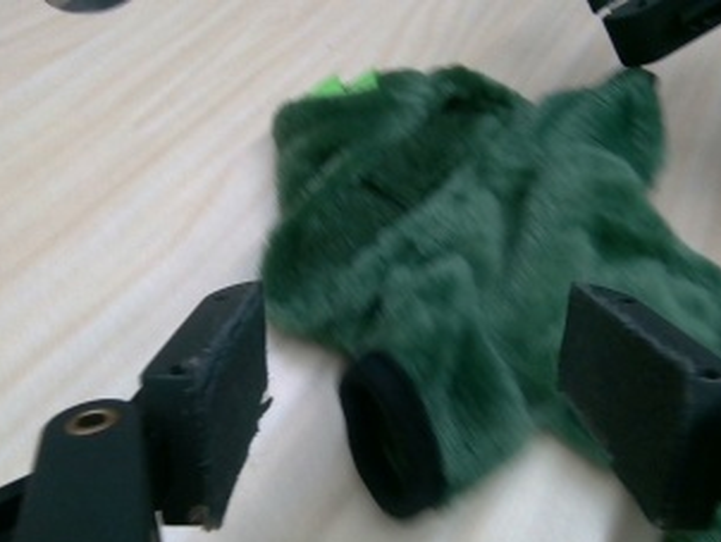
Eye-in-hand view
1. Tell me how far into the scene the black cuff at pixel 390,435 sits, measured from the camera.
14.3 centimeters
